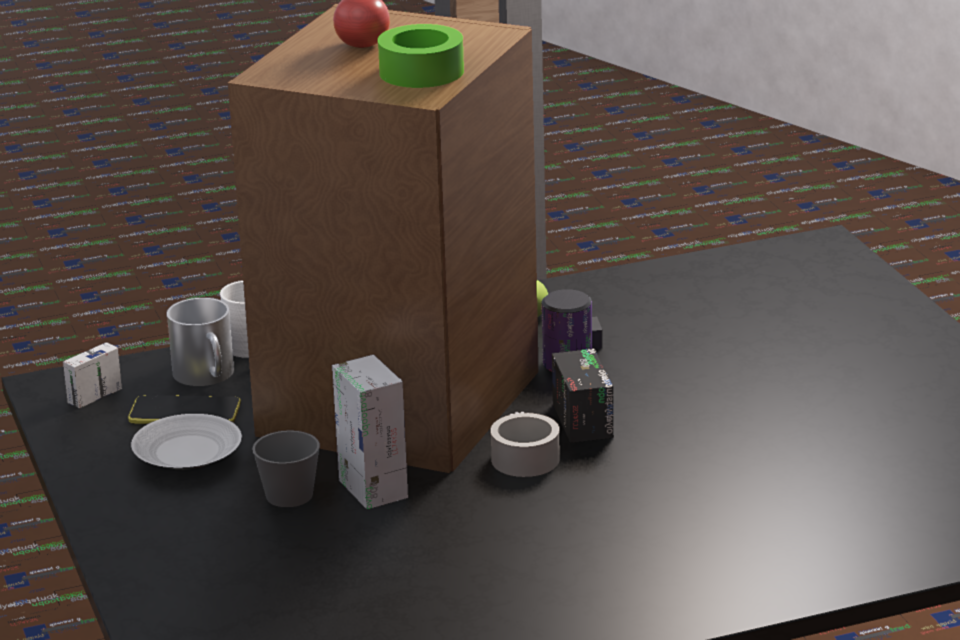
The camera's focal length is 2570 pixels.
[request] 6 m: is the box near 370,431 farther than that from the camera?
[reply] no
[request] How much distance separates the camera from the point at 42,563 (metres)? Use a full sentence.
[reply] The point at 42,563 is at a depth of 4.70 m.
[request] depth from camera for the cup near 287,466
Give it in metres. Use a full sentence.
[reply] From the viewpoint of this photo, the cup near 287,466 is 3.45 m away.
